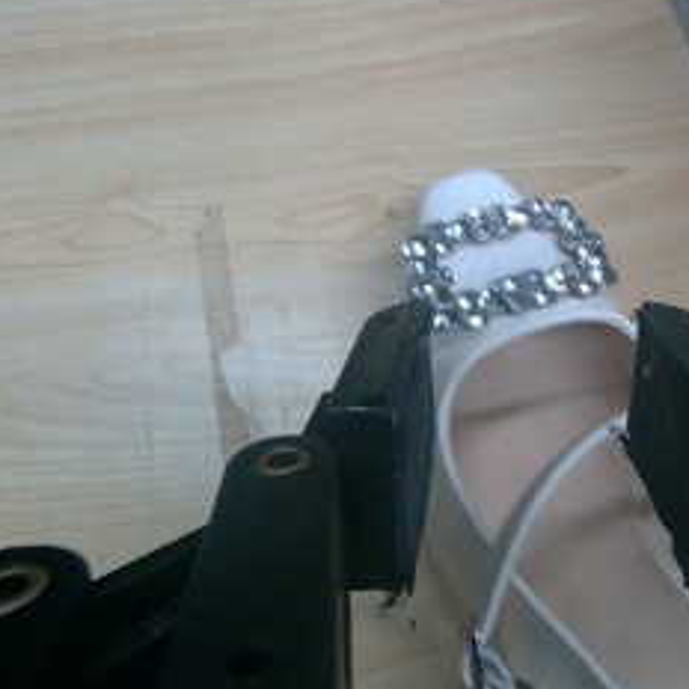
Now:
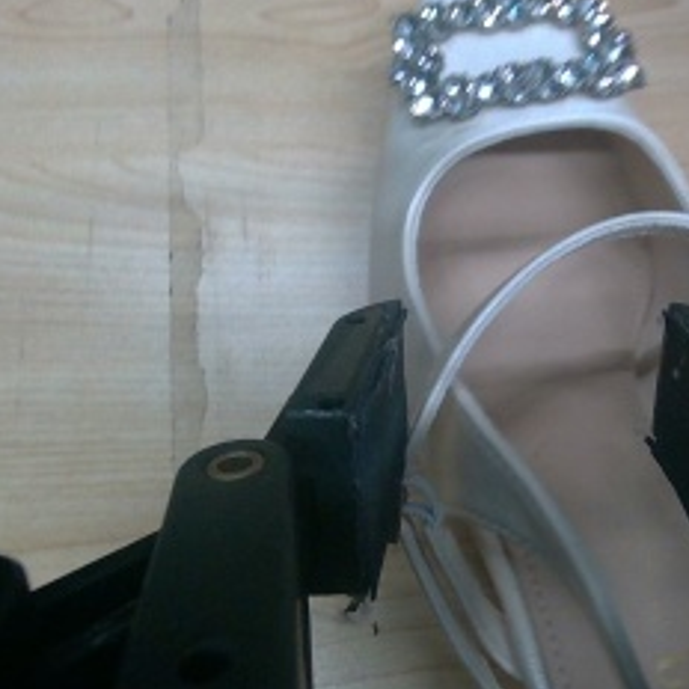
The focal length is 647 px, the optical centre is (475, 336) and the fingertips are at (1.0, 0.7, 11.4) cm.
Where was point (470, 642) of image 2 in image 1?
out of view
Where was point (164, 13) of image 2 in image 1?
[193, 228]
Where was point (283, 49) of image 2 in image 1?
[299, 249]
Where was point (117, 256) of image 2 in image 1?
[175, 454]
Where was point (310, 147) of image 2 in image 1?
[332, 336]
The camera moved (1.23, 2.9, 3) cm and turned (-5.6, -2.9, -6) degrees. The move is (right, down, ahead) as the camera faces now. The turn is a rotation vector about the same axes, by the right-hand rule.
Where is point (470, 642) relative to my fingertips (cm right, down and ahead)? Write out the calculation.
In image 1: out of view, so can't triangulate
Estimated depth: about 13.8 cm
Right of the camera = (x - centre x) * depth / focal length = (470 - 475) * 13.8 / 647 = -0.1 cm
Down from the camera = (y - centre y) * depth / focal length = (642 - 336) * 13.8 / 647 = 6.5 cm
Offset = (right, down, depth) - fingertips = (-0.1, 6.5, 13.8) - (1.0, 0.7, 11.4) = (-1.1, 5.8, 2.4) cm
Between the fingers? no
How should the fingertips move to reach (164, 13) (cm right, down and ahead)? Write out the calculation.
In image 1: (193, 228)
Lens distortion: small
Without the rotation = (193, 228) rotated by (5.6, 2.9, 6) degrees = (241, 137)
Parallax in y = 137 - 13 = 124 px
Pixels from centre = 137 - 336 = -199 px
Depth = (focal length * move down - pixels from centre * move ahead) / parallax = (647 * 2.9 - (-199) * 3) / 124 = (1876.3 - (-597)) / 124 = 2473.3 / 124 = 19.9 cm
Right of the camera = (x - centre x) * depth / focal length = (164 - 475) * 19.9 / 647 = -9.6 cm
Down from the camera = (y - centre y) * depth / focal length = (13 - 336) * 19.9 / 647 = -9.9 cm
Offset = (right, down, depth) - fingertips = (-9.6, -9.9, 19.9) - (1.0, 0.7, 11.4) = (-10.6, -10.6, 8.5) cm
Between the fingers? no
